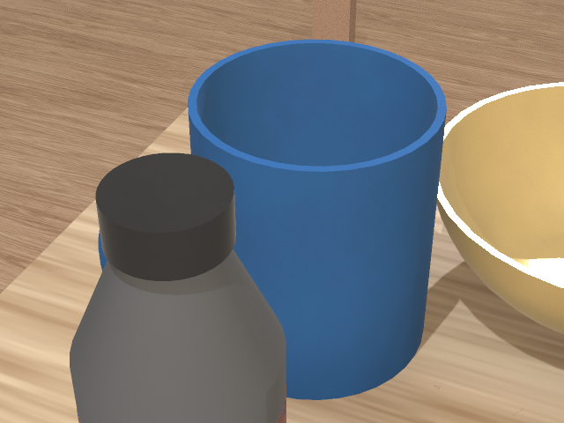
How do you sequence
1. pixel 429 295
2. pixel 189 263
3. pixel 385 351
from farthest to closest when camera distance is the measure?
pixel 429 295 > pixel 385 351 > pixel 189 263

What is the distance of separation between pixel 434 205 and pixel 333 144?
0.212 ft

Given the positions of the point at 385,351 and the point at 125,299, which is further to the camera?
the point at 385,351

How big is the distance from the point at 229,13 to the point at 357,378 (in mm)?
2289

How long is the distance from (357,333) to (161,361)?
148mm

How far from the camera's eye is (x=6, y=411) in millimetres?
380

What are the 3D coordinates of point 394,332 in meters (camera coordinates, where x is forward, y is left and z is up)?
(0.379, -0.041, -0.044)

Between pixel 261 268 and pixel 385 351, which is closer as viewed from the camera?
pixel 261 268

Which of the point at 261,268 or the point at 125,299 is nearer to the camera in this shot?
the point at 125,299

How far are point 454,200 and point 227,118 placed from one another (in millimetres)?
104

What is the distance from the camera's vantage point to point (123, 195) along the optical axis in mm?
226

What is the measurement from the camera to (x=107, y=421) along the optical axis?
9.41 inches

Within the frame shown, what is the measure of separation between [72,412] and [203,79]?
5.08 inches

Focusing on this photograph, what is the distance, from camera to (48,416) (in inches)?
14.90

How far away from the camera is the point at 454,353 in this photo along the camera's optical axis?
1.324 ft

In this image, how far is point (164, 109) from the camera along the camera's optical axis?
7.312 ft

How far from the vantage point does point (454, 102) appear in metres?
2.25

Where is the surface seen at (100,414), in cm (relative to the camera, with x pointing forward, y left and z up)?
(24.0, 4.2, -4.6)

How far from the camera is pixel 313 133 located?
0.42 meters

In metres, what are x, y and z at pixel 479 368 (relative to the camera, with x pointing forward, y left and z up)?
(0.397, -0.075, -0.060)

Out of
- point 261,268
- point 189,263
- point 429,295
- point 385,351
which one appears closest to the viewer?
point 189,263

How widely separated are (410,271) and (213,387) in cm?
14.7

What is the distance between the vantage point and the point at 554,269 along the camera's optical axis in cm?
43.8
